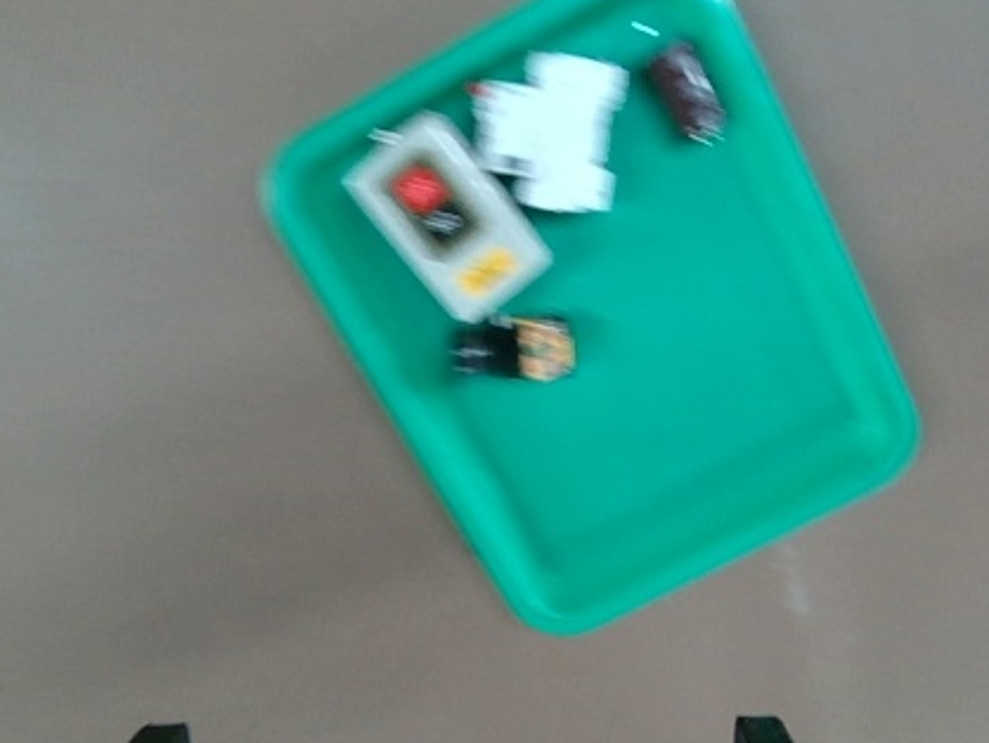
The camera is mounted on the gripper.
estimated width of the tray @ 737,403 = 26.5 cm.
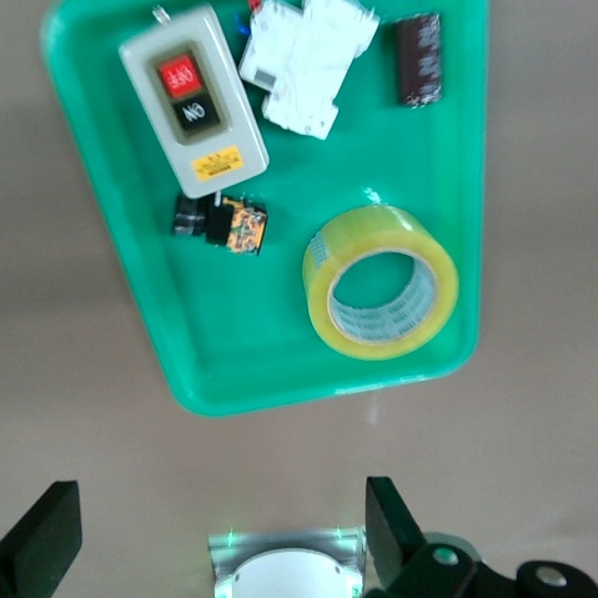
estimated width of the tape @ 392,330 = 10.9 cm.
